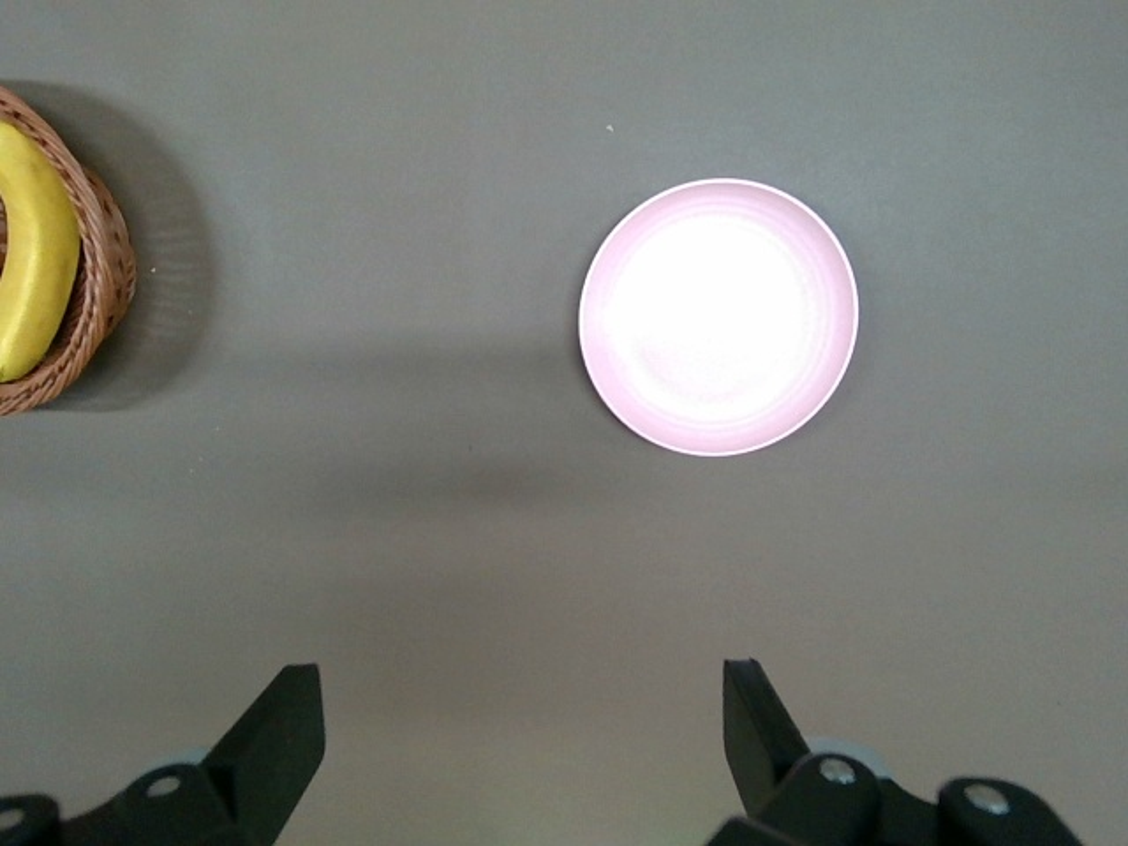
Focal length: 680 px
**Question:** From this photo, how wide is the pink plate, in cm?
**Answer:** ~19.7 centimetres

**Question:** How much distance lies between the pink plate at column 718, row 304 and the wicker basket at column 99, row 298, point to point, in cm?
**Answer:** ~44.2 centimetres

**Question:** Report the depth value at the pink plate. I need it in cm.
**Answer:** ~49.9 centimetres

